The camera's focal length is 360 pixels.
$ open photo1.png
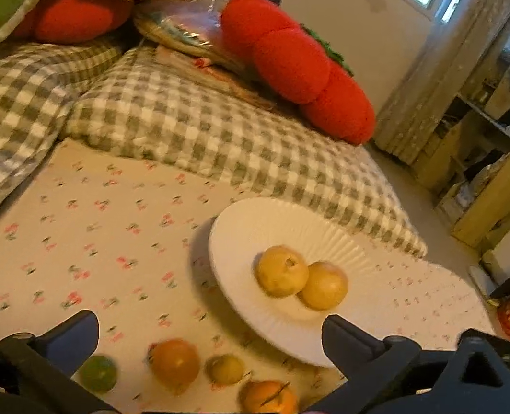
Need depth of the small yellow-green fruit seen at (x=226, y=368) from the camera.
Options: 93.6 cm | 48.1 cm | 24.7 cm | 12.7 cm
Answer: 24.7 cm
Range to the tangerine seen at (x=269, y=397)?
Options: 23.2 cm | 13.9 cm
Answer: 23.2 cm
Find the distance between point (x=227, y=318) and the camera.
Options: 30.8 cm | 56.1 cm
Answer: 30.8 cm
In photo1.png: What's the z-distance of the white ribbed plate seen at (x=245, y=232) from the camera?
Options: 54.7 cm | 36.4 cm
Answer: 36.4 cm
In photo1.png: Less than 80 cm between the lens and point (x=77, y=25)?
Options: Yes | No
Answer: Yes
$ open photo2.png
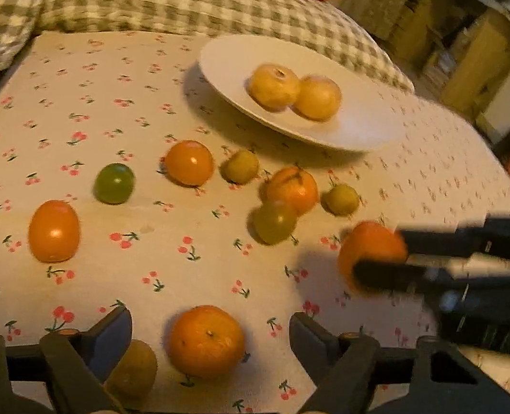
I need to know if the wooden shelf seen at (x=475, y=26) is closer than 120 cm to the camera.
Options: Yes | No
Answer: No
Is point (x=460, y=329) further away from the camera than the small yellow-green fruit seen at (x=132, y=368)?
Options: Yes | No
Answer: No
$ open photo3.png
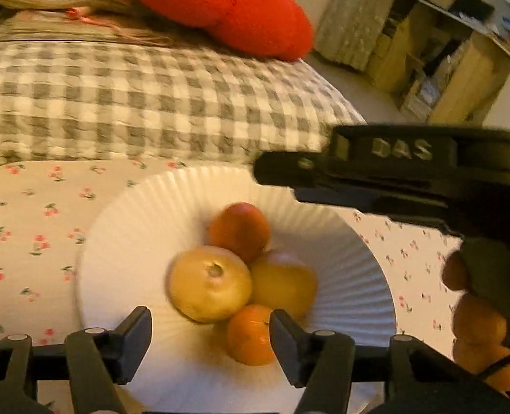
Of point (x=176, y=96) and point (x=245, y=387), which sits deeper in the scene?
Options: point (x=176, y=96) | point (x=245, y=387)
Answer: point (x=176, y=96)
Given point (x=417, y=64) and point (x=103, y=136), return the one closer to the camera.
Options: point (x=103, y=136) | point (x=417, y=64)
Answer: point (x=103, y=136)
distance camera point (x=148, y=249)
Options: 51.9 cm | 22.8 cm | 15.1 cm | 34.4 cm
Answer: 22.8 cm
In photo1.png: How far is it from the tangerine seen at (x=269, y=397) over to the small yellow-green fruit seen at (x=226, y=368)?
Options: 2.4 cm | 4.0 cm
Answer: 4.0 cm
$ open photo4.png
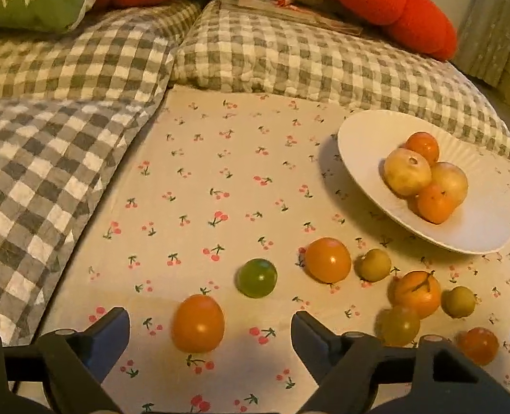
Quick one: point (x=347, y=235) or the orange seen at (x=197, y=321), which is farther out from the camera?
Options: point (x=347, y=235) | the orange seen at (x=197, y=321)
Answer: point (x=347, y=235)
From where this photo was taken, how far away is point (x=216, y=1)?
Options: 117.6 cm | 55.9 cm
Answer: 55.9 cm
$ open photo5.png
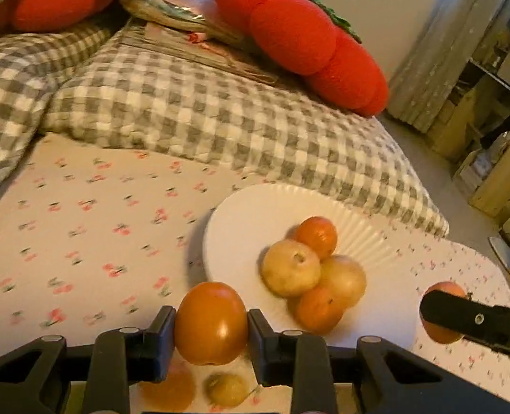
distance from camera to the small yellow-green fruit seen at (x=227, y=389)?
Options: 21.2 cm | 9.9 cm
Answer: 21.2 cm
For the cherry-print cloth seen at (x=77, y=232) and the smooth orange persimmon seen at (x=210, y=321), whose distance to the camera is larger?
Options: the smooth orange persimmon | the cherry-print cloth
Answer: the cherry-print cloth
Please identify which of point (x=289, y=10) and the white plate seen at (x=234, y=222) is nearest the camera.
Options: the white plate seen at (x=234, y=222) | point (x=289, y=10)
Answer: the white plate seen at (x=234, y=222)
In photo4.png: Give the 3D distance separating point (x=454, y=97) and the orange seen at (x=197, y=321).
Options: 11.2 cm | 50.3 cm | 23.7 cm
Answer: 50.3 cm
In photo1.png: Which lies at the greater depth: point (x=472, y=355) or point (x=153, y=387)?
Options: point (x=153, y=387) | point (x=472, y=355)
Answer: point (x=153, y=387)
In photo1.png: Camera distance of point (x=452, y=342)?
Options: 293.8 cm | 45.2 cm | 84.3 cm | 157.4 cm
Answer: 45.2 cm
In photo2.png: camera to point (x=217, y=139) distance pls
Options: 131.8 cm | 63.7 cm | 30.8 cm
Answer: 30.8 cm
